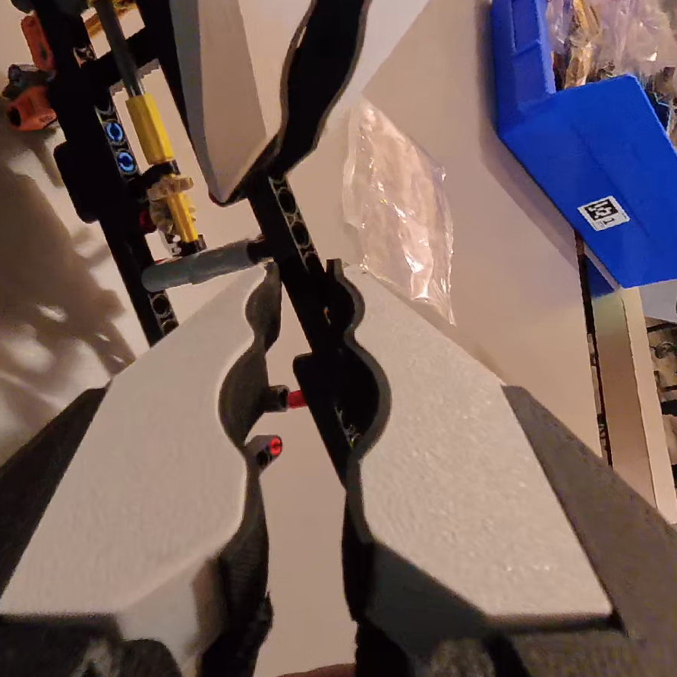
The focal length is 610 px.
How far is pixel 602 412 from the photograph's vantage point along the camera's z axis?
0.51 meters

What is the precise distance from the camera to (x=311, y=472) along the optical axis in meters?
0.23

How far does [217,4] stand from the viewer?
10.0 centimetres

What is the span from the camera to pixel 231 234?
23.3 cm

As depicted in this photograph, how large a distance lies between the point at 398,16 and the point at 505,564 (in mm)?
108

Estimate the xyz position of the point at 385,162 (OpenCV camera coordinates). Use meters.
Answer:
(0.025, -0.097, 0.333)

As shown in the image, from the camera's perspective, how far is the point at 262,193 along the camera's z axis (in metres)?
0.14

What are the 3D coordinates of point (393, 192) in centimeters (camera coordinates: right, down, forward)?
(2.9, -8.1, 33.2)

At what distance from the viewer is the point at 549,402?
0.42 meters

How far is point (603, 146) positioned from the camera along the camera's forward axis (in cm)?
48.5

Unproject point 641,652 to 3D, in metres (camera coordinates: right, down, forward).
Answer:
(0.030, 0.031, 0.063)

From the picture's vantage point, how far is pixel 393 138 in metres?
0.34

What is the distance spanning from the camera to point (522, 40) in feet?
1.63
